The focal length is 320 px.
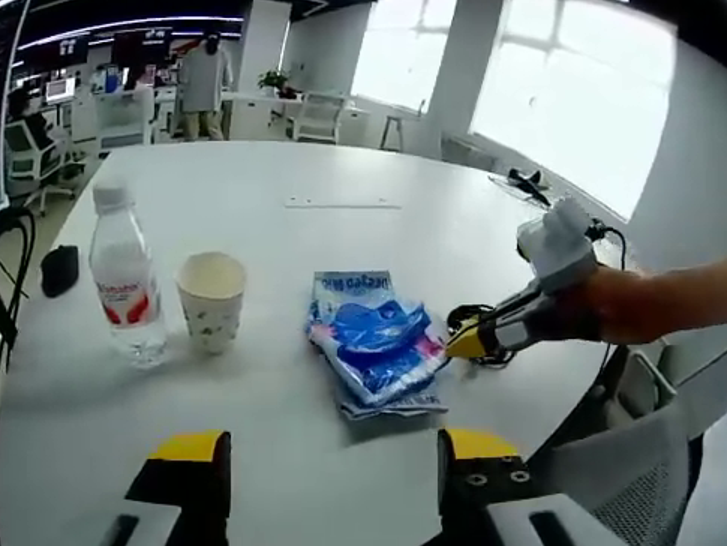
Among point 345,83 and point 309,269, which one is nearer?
point 309,269

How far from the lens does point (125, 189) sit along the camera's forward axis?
165mm

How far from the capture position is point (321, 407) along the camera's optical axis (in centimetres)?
26.8

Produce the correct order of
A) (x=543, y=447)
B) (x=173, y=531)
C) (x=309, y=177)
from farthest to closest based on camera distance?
(x=309, y=177) > (x=543, y=447) > (x=173, y=531)

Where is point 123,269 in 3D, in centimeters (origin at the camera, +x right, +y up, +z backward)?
(-17.0, 0.6, -17.9)

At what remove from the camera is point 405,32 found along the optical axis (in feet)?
10.908

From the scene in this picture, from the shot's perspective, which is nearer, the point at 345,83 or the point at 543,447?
the point at 543,447

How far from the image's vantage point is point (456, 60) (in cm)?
275.7

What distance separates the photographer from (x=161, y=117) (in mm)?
2383

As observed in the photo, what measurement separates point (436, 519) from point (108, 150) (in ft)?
9.570

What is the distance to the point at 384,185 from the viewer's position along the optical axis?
0.885m

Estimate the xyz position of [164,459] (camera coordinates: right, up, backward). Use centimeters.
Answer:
(-6.2, -5.9, -7.2)

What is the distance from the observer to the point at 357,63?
13.669 feet

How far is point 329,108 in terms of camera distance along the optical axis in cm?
308.5

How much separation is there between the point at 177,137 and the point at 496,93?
3.081 meters

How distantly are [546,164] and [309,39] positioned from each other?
17.845 ft

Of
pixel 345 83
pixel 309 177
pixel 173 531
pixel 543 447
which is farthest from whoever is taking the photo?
pixel 345 83

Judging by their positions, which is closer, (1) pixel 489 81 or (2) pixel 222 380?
(2) pixel 222 380

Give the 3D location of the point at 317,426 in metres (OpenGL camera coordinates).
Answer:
(-0.039, -0.133, -0.250)

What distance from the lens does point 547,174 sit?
229.4cm

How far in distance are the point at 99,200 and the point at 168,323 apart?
179mm

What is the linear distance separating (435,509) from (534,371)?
0.847 feet

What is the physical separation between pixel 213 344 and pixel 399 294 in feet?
0.873
